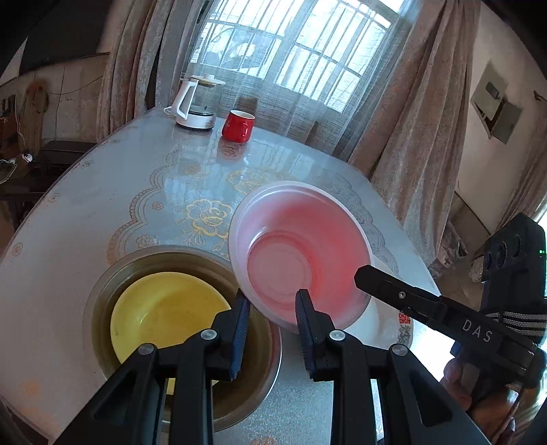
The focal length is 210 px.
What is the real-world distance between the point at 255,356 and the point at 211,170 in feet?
1.244

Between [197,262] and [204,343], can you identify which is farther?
[197,262]

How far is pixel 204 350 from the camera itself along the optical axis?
7.0 cm

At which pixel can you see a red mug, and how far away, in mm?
(238, 125), 537 mm

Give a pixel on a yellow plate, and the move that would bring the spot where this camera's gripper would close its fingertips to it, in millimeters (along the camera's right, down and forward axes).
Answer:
(164, 314), offset (-111, 43, 56)

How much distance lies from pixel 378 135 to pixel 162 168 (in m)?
1.048

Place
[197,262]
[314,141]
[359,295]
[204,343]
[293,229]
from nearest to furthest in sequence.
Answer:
1. [204,343]
2. [359,295]
3. [293,229]
4. [197,262]
5. [314,141]

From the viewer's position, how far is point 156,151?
406 mm

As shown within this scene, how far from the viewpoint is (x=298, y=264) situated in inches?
7.38

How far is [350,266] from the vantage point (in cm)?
17.7

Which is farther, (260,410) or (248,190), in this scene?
(248,190)

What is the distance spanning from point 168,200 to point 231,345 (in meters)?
0.308

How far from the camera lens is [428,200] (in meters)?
1.061

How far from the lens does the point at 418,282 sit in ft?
1.473

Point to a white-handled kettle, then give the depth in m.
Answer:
(196,102), 0.526 m

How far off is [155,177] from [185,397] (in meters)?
0.389

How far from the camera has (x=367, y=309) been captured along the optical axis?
11.21 inches

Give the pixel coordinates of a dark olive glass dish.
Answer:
[105, 280]

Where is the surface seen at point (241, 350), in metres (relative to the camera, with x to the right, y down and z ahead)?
(-0.013, 0.048, 0.081)

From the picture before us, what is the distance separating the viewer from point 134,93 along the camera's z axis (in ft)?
2.273

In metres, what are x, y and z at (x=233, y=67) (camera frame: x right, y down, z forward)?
(-0.198, -0.888, 0.810)
